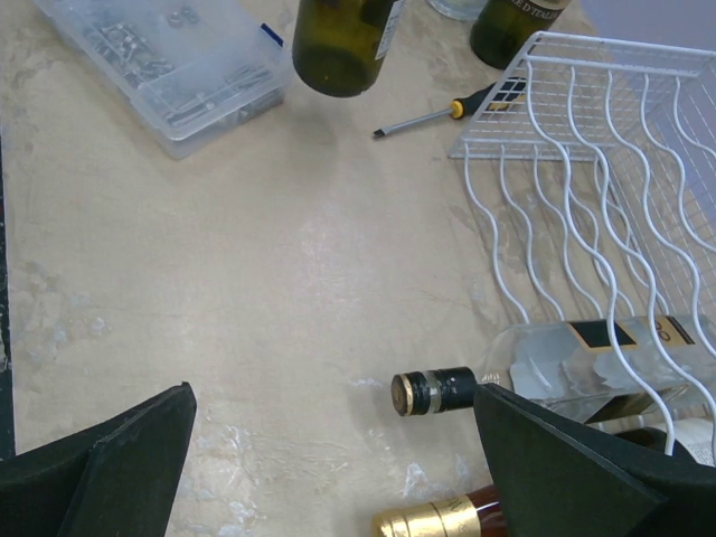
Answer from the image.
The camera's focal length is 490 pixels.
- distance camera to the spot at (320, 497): 32.5 centimeters.
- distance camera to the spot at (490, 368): 39.4 centimeters.
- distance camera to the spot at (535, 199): 50.1 centimeters.
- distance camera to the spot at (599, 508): 7.8 centimeters.
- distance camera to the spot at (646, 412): 37.8 centimeters.
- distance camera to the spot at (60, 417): 29.8 centimeters.
